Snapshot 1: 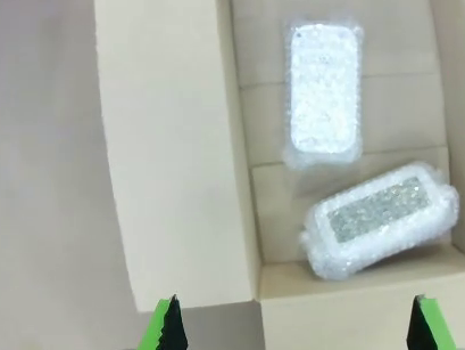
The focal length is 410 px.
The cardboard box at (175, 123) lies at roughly 385 mm from the camera.
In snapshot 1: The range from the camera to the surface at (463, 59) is 381 mm.
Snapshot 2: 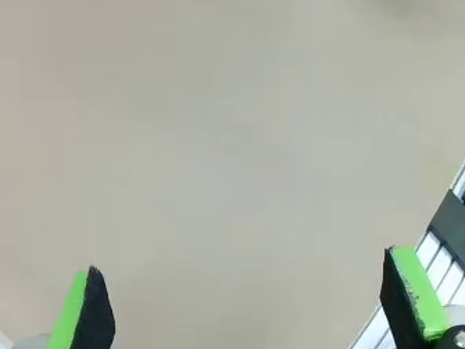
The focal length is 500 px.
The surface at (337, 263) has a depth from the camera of 502 mm.
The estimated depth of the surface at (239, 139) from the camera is 508 mm.
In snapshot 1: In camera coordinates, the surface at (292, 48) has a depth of 418 mm.
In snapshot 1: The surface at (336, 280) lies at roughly 425 mm from the camera.
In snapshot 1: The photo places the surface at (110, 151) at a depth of 389 mm.
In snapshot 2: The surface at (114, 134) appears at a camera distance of 490 mm.
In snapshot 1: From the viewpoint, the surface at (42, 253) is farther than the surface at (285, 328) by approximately 156 mm.
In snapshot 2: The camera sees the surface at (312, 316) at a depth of 489 mm.
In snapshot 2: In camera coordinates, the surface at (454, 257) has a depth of 671 mm.
